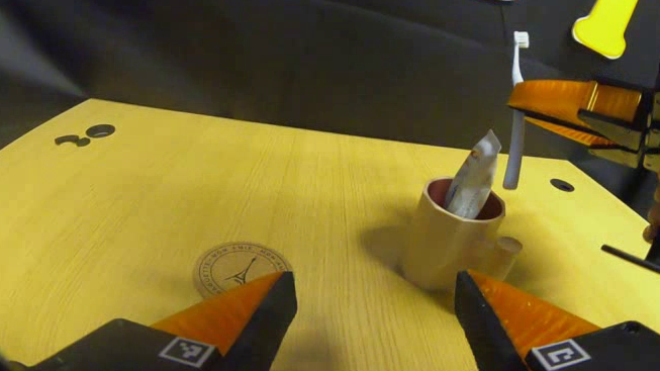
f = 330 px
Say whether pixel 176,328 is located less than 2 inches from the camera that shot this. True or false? false
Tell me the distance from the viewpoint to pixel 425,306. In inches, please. Around 10.1 inches.
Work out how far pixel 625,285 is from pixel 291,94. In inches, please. Best guess: 23.5 inches.
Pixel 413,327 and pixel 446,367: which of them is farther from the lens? Farther: pixel 413,327
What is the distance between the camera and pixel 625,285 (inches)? 10.5 inches.
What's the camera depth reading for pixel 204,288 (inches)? That's 9.7 inches.
